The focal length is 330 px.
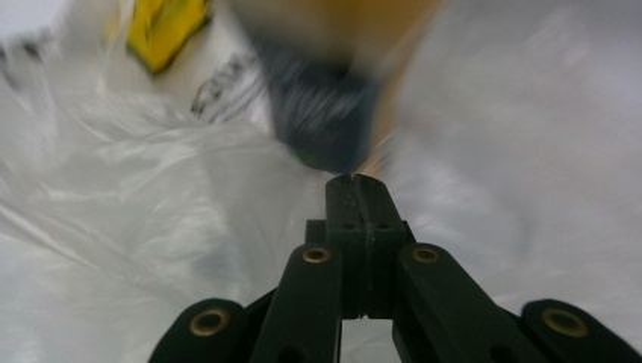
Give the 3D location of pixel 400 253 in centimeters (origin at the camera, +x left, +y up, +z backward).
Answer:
(-1.7, -1.6, -7.2)

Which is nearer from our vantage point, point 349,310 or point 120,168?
point 349,310

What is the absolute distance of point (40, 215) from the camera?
0.561 ft

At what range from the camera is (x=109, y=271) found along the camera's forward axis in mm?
164

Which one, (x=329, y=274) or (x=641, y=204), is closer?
(x=329, y=274)

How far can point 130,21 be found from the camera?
0.655 ft

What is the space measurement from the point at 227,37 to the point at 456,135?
148 millimetres

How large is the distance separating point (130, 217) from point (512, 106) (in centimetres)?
22.7

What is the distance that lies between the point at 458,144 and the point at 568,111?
0.242 ft

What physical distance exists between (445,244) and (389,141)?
0.064 m

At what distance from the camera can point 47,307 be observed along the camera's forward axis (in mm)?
158

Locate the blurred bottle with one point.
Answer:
(321, 114)

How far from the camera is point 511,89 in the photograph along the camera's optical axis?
0.664ft

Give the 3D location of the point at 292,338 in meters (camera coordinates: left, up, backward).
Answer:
(0.004, -0.024, -0.050)

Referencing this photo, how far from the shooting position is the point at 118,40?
0.651ft

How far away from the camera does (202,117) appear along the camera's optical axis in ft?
0.616

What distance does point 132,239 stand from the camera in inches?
6.68
